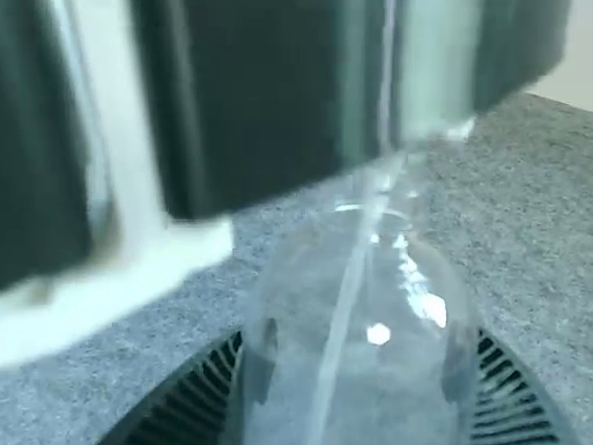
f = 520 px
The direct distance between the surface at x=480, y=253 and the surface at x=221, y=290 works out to 14.0 centimeters.
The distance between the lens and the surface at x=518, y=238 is 28.8 centimeters.
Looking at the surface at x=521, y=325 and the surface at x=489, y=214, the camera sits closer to the surface at x=521, y=325.
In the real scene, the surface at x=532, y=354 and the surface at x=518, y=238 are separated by 8.0 centimeters, point to point.
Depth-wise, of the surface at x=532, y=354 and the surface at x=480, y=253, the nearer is the surface at x=532, y=354.
